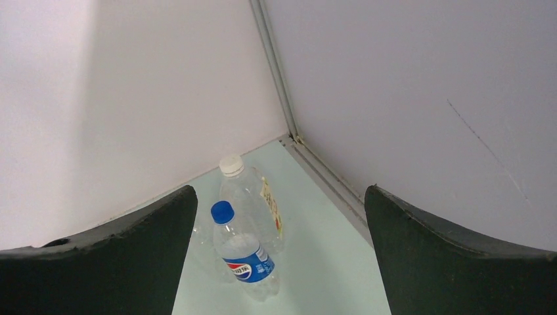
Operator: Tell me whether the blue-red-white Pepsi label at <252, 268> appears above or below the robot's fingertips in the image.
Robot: Below
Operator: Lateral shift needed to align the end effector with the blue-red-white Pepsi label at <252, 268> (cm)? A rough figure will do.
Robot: Left: 5 cm
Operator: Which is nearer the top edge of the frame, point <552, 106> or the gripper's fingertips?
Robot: Point <552, 106>
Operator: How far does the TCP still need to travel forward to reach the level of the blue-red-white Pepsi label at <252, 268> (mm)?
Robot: 71 mm
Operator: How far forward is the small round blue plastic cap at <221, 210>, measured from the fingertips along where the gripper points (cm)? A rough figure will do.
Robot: 15 cm
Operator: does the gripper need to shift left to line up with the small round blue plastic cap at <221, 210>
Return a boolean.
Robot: True
